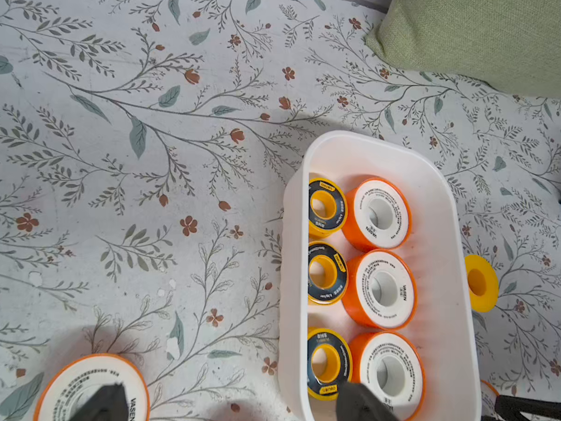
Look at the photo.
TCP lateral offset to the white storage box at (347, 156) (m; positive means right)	0.103
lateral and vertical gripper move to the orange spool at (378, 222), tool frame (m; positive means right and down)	0.149, 0.063
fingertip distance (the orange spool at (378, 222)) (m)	0.290
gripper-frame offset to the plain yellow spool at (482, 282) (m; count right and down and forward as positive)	0.264, 0.117, 0.213
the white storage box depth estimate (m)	0.304
